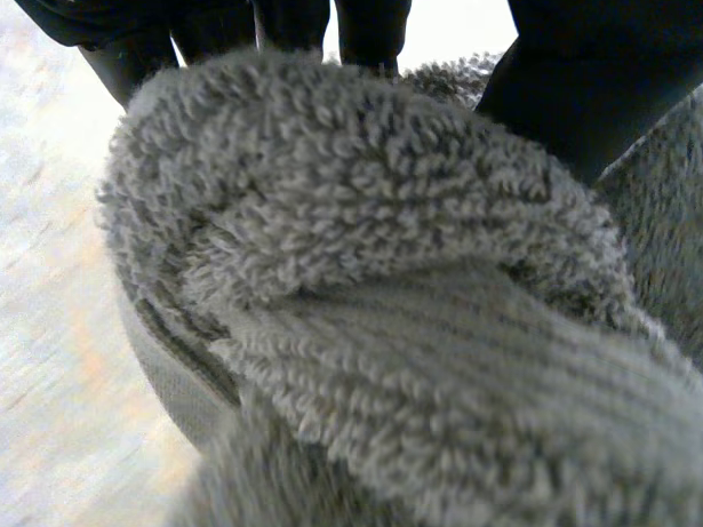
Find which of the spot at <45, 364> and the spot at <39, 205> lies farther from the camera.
the spot at <39, 205>
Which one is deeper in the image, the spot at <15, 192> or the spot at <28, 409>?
the spot at <15, 192>
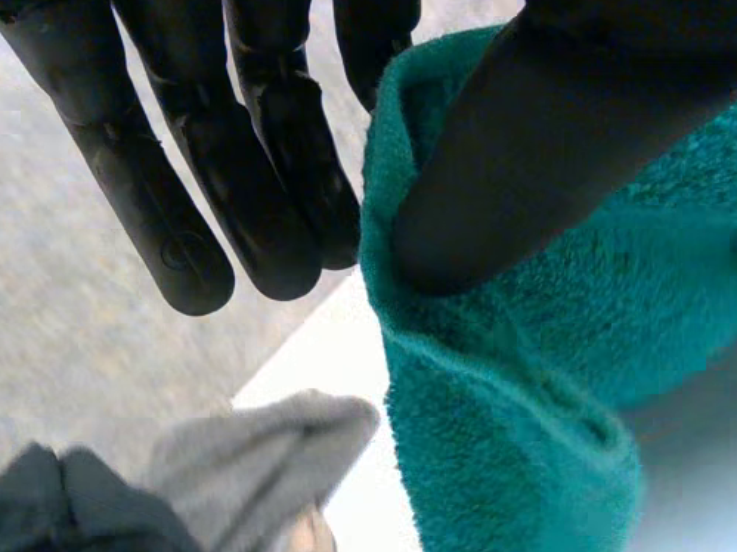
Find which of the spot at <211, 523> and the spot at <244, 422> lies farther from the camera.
the spot at <244, 422>
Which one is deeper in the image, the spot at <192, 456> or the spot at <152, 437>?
the spot at <152, 437>
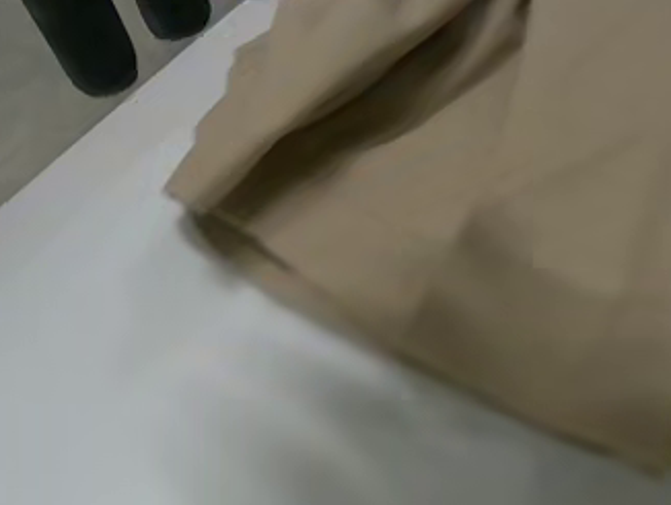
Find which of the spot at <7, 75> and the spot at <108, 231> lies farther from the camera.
the spot at <7, 75>
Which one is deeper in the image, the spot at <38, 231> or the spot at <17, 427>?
the spot at <38, 231>
